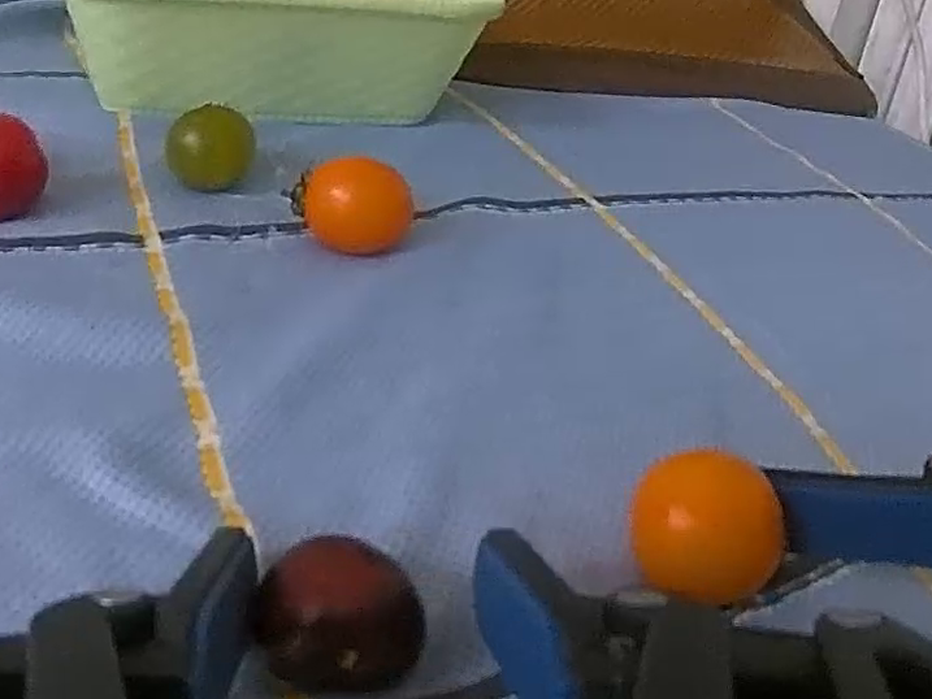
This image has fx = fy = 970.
Work out the camera-relative left/right, up/down and forward/back move that takes the dark red fruit at [338, 612] to the spot where the green basket at [229, 37] is. (in centimeters) No need to be exact.
5 to the left / 14 up / 18 forward
Without touching the camera, which way should the green tomato at [208, 148] be moved sideways so that it's centred horizontally in the frame?
right
How does the green tomato at [208, 148] compare with the dark red fruit at [338, 612] in distance from the camera? Answer farther or closer.
farther
